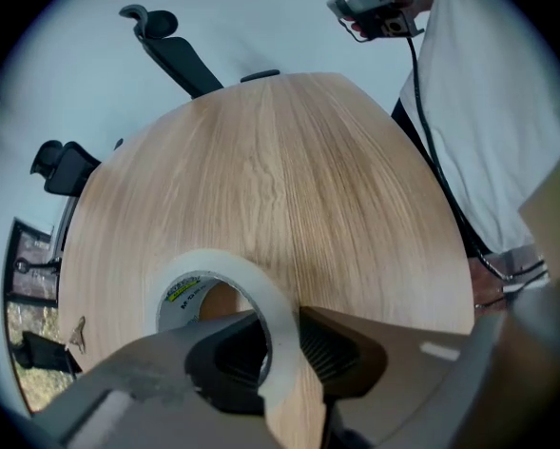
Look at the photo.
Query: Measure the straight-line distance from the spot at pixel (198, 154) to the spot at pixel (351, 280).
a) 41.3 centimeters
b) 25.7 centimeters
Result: b)
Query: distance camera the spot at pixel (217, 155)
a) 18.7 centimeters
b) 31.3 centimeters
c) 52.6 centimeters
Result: a)
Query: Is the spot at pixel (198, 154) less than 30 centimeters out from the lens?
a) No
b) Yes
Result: b)
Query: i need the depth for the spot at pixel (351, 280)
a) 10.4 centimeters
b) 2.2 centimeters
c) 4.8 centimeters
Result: a)
